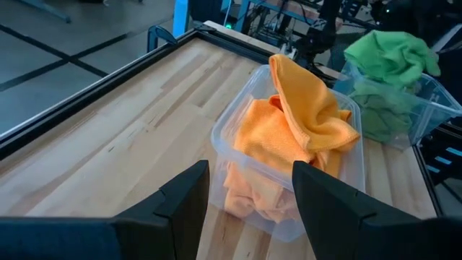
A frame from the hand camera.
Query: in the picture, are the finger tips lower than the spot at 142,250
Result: No.
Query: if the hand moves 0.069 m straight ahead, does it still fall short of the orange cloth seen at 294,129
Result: yes
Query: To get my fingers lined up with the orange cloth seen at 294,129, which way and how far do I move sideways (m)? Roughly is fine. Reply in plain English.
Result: Lining my fingers up with the orange cloth seen at 294,129 takes a sideways move of 0.06 m right.
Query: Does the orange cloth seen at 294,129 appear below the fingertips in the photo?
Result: No.
